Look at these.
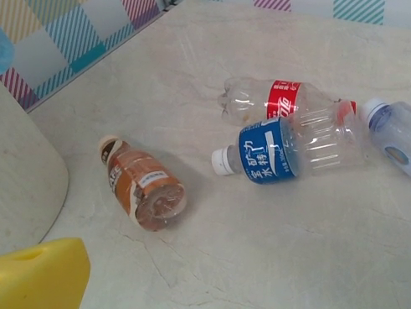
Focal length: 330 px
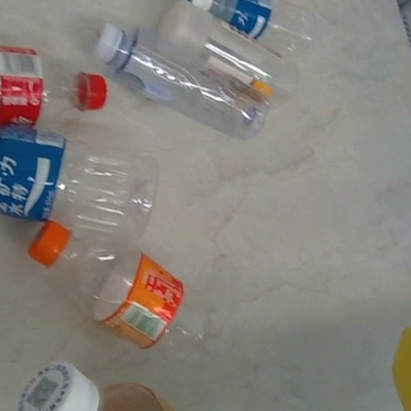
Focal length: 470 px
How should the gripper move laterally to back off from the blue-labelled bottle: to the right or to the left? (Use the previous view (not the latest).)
left
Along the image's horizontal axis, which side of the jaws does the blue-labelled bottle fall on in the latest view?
left
